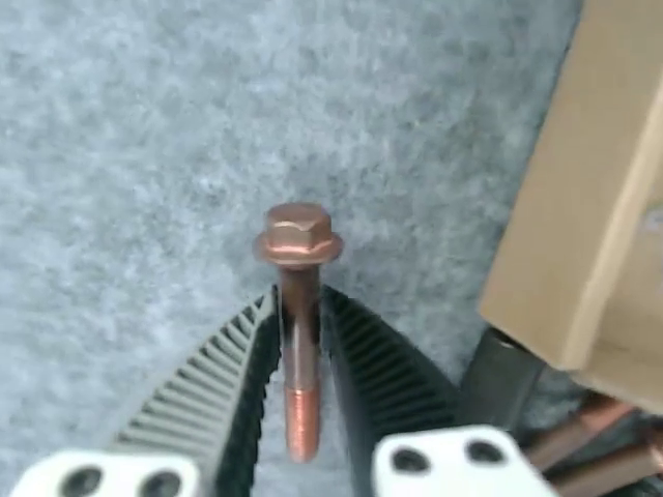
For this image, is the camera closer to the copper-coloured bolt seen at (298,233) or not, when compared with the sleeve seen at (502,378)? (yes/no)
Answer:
yes
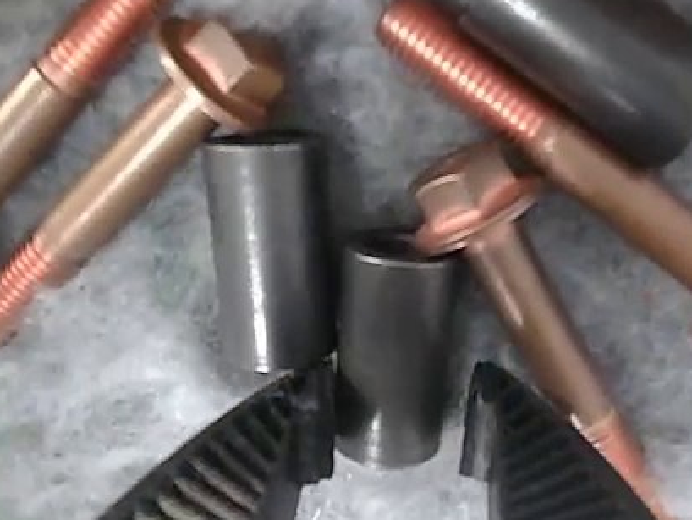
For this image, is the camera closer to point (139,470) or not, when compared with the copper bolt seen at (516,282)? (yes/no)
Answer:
no
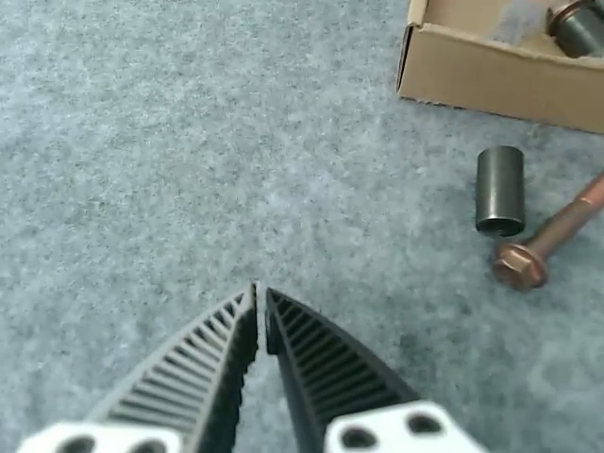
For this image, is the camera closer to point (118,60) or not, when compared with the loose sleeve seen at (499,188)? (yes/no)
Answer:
no
